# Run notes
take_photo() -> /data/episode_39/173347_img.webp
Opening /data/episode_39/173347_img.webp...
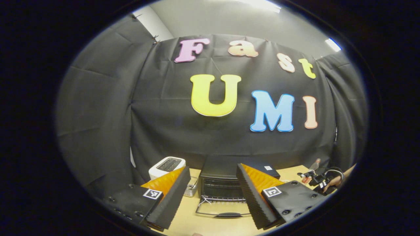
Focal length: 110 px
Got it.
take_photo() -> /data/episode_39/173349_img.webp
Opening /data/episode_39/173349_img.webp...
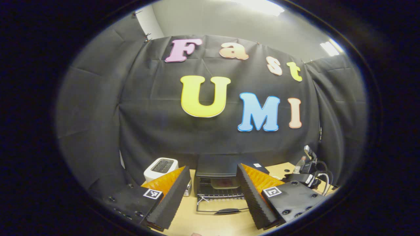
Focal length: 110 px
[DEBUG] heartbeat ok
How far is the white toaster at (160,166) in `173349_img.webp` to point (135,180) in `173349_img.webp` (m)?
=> Around 0.680 meters.
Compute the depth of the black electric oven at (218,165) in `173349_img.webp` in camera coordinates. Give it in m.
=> Around 0.467 meters.
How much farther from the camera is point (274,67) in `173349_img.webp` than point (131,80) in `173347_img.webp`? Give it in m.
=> 0.121 meters.
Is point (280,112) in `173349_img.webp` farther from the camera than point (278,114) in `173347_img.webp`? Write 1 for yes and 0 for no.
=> 1
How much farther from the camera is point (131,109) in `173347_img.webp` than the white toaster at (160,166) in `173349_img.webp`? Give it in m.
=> 0.241 meters.
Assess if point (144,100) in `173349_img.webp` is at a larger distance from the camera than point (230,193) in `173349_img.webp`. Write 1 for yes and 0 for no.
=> 1
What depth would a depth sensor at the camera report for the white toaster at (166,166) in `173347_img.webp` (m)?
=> Around 0.437 meters.
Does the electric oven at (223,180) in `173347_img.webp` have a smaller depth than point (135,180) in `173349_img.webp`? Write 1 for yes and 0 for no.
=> 1
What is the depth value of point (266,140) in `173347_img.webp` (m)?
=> Around 0.637 meters.
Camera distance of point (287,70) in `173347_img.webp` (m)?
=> Around 0.602 meters.
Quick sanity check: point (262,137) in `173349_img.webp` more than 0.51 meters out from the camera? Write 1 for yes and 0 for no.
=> 1
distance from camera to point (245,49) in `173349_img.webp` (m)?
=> Around 0.691 meters.
